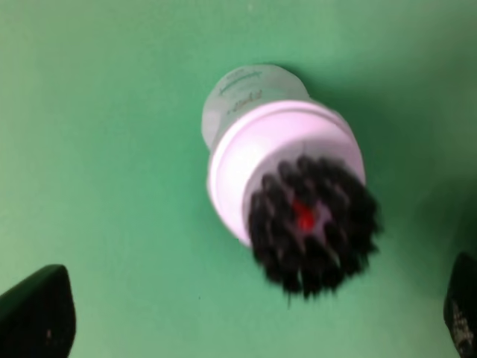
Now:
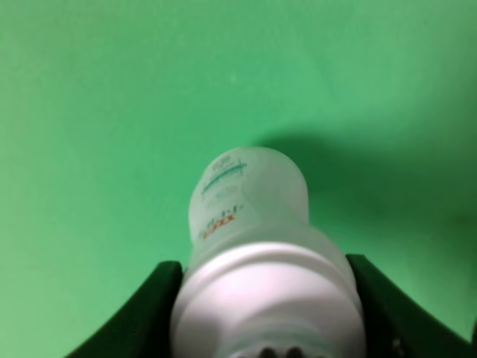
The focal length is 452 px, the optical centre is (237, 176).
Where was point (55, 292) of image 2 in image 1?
[28, 218]
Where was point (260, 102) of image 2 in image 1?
[275, 37]
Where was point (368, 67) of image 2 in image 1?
[389, 15]
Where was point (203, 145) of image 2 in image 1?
[209, 76]
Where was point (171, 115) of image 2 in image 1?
[178, 39]
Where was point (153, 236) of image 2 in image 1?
[143, 168]
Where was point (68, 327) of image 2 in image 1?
[40, 256]
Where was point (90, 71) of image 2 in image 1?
out of view
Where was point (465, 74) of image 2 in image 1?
out of view
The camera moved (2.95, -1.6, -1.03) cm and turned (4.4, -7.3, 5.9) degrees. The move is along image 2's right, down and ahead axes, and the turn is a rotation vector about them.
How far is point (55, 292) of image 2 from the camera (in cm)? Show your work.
In image 1: (28, 218)
Lens distortion: small
Without the rotation = (28, 218) rotated by (-4.4, 7.3, -5.9) degrees = (99, 268)
Shift in x = 99 - 55 = 44 px
Pixels from centre = 99 - 237 = -138 px
Depth = (focal length · move right - pixels from centre · move ahead) / shift = (452 · 2.95 - (-138) · (-1.03)) / 44 = (1333.4 - 142.14) / 44 = 1191.26 / 44 = 27.1 cm
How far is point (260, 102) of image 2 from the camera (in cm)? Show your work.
In image 1: (275, 37)
Lens distortion: small
Without the rotation = (275, 37) rotated by (-4.4, 7.3, -5.9) degrees = (320, 66)
Shift in x = 320 - 260 = 60 px
Pixels from centre = 320 - 237 = 83 px
Depth = (focal length · move right - pixels from centre · move ahead) / shift = (452 · 2.95 - 83 · (-1.03)) / 60 = (1333.4 - (-85.49)) / 60 = 1418.89 / 60 = 23.6 cm
